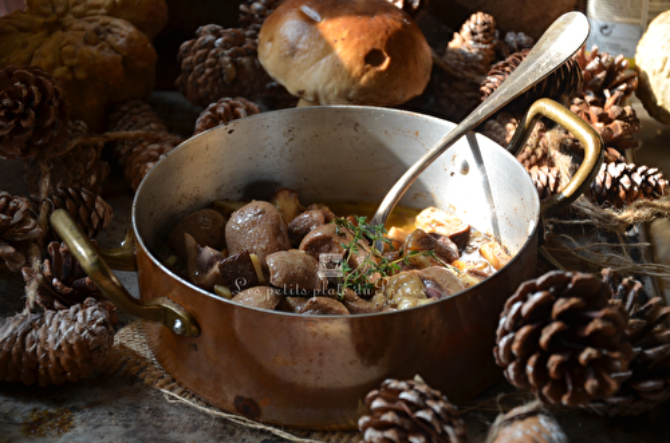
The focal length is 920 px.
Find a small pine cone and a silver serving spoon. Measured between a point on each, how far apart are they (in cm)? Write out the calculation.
Small pine cone: pixel (563, 339), depth ≈ 36.6 cm
Silver serving spoon: pixel (509, 90), depth ≈ 49.7 cm
Gap in the image plane ≈ 11.8 cm
Depth gap = 49.7 - 36.6 = 13.1 cm
Total distance = √(gap in the image plane² + depth gap²) = √(11.8² + 13.1²) = 17.6 cm
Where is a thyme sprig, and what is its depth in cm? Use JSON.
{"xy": [370, 256], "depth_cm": 46.7}
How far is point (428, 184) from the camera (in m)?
0.552
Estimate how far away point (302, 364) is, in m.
0.387
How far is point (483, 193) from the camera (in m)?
0.523
